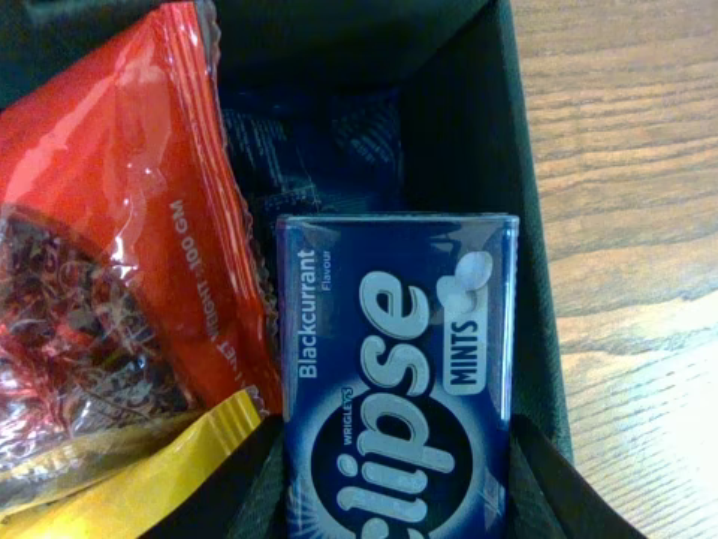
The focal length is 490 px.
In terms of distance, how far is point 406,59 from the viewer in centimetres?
12.6

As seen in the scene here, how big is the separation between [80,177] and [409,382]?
2.37 inches

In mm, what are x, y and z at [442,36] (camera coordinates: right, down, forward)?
(19, -53, 110)

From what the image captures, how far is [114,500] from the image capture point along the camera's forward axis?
0.294ft

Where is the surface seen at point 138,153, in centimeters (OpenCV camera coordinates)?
(-3.5, -1.9, 8.0)

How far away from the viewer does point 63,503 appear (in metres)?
0.092

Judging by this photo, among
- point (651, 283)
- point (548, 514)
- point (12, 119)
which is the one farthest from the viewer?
point (651, 283)

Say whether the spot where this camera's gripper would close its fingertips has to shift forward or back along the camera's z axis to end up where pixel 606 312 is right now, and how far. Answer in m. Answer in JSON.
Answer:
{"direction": "forward", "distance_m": 0.096}

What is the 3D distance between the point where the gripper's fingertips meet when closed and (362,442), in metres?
0.023

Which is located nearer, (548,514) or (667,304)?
(548,514)

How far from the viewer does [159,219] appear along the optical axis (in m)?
0.083

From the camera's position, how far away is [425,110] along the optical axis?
13.2cm

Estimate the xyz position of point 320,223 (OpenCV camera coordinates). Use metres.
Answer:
(-0.005, -0.007, 0.071)

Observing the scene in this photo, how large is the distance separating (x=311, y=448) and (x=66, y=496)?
2.03 inches

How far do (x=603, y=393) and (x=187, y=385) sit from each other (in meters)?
0.170

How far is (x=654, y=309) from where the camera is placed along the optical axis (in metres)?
0.197

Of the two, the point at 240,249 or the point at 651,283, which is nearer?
the point at 240,249

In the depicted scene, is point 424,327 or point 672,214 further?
point 672,214

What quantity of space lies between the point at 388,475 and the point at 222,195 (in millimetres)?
54

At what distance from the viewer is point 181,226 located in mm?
86

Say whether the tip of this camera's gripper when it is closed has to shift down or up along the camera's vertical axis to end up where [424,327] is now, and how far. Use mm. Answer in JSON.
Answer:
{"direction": "up", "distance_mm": 25}

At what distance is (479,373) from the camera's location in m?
0.073

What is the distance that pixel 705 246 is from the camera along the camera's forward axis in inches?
7.97

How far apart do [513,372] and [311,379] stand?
4.8 cm

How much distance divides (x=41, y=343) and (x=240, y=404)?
33mm

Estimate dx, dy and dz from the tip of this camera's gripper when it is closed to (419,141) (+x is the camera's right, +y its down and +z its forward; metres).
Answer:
(0.012, -0.071, 0.046)

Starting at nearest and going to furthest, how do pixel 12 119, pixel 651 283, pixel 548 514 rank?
pixel 548 514 < pixel 12 119 < pixel 651 283
